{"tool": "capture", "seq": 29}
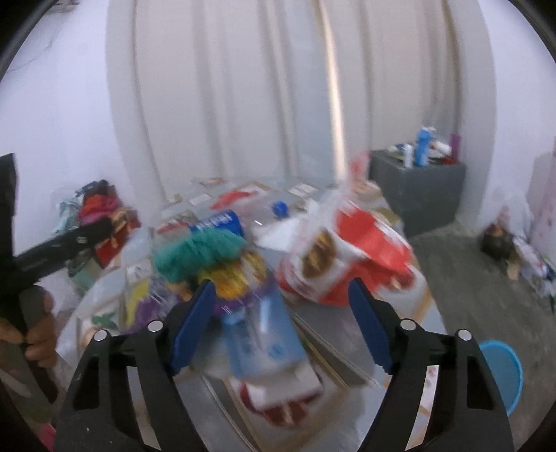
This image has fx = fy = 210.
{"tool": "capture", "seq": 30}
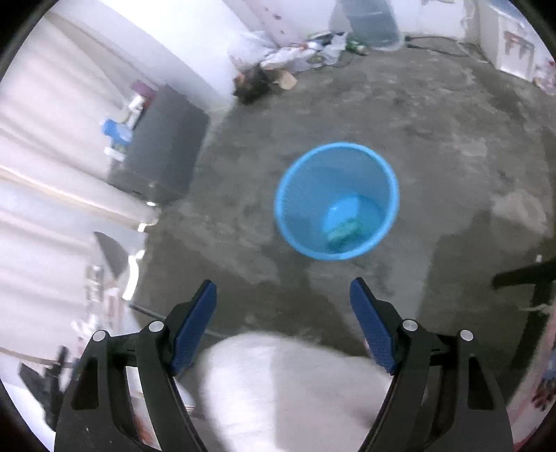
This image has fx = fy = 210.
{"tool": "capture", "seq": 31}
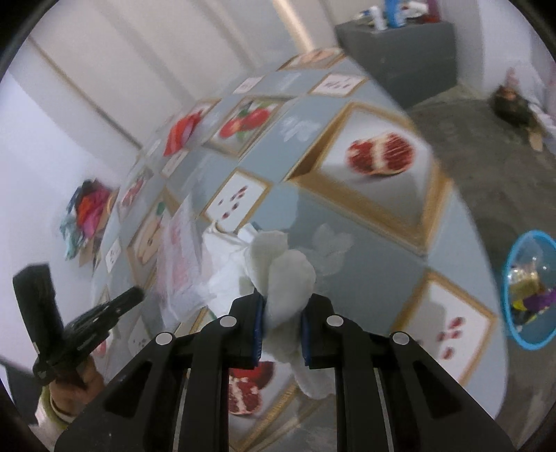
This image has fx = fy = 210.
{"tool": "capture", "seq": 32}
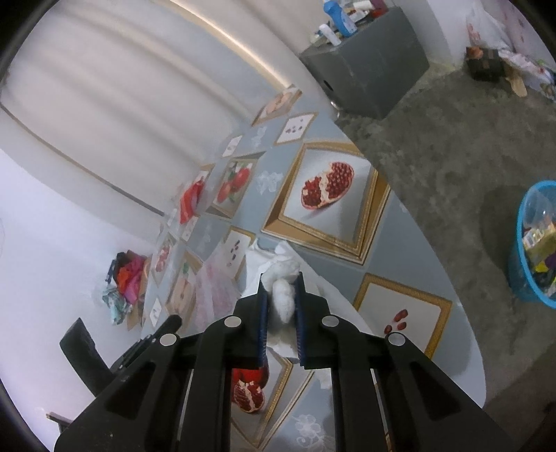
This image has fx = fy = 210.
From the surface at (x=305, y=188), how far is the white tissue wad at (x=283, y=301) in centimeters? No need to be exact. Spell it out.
fifteen centimetres
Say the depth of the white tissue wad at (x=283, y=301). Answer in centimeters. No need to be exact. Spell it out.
ten centimetres
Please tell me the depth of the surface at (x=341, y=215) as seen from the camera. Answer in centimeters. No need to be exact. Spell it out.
eighteen centimetres
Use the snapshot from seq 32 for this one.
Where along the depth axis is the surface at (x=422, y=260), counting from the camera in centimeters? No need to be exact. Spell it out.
twelve centimetres
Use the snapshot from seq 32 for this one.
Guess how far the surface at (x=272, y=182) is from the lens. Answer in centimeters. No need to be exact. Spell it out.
twenty-eight centimetres
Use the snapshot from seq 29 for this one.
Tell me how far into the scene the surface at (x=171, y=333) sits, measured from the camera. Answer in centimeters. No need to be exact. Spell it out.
seven centimetres
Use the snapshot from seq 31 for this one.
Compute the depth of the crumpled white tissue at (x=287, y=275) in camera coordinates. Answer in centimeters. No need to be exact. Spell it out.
ten centimetres
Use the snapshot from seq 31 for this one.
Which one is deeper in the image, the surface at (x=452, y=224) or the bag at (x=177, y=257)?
the bag at (x=177, y=257)
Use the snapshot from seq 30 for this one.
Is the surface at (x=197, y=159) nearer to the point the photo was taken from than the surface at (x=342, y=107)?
no
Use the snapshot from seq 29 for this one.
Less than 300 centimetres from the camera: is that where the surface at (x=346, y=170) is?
yes
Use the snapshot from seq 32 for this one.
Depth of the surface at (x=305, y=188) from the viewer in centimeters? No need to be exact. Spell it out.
twenty-three centimetres
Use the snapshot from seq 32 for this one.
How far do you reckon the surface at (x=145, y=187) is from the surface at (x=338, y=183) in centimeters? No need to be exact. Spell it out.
one hundred fifty-two centimetres
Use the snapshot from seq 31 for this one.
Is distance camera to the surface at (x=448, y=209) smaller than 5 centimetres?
no
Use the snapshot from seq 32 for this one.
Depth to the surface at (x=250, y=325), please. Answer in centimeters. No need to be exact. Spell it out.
eight centimetres
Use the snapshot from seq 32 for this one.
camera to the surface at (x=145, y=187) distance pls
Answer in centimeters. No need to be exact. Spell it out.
one hundred twenty-eight centimetres
